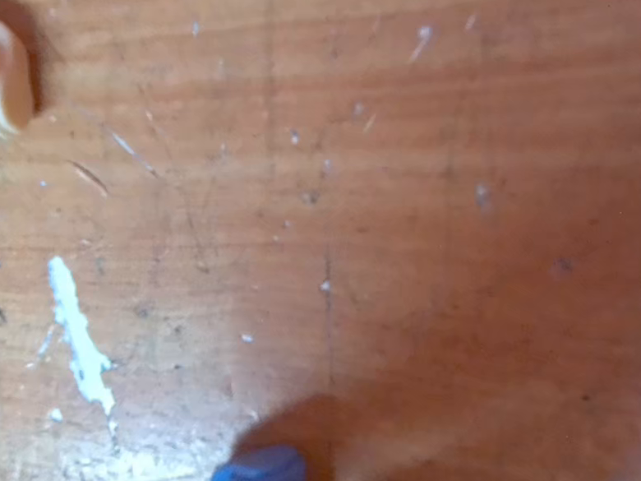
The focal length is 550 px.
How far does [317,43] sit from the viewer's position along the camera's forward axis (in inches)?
3.31

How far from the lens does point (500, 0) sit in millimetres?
79

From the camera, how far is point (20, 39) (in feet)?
0.302

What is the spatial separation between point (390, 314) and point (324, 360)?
1.3 cm

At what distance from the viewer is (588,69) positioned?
3.10 inches

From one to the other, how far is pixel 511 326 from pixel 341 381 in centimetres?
2.7

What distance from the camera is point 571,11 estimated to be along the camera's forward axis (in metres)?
0.078

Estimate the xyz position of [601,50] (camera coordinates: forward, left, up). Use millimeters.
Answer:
(78, -36, 23)

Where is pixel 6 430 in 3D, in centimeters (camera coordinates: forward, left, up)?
(10.4, 6.4, -3.6)

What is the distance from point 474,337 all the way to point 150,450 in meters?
0.060

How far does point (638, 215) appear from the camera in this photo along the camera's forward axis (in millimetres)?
80

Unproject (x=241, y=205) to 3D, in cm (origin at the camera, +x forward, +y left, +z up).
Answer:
(8.9, 1.3, 0.5)

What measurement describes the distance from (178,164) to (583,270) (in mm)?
62

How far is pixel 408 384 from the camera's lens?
0.088 meters

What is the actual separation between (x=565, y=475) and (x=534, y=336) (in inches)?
0.80

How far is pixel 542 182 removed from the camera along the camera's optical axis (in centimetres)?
8.1

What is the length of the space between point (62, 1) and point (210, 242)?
0.150 feet

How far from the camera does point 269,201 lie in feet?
0.289
